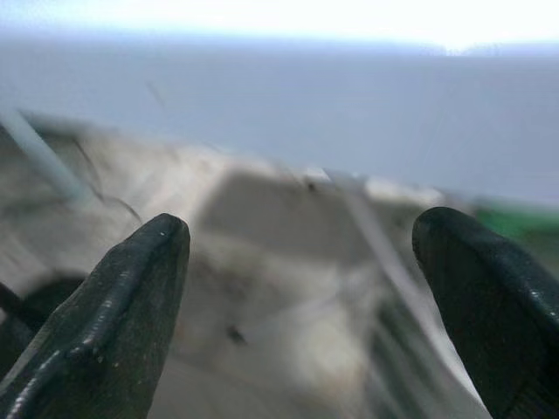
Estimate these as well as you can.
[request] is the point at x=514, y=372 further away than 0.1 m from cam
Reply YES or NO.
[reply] NO
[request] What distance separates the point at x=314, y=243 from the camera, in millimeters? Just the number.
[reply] 934
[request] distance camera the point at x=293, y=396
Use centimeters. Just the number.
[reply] 73.6
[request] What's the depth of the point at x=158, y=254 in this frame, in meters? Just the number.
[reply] 0.075
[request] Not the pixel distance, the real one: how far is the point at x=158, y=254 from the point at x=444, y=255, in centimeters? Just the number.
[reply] 6.6
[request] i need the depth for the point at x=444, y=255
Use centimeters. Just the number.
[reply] 8.4
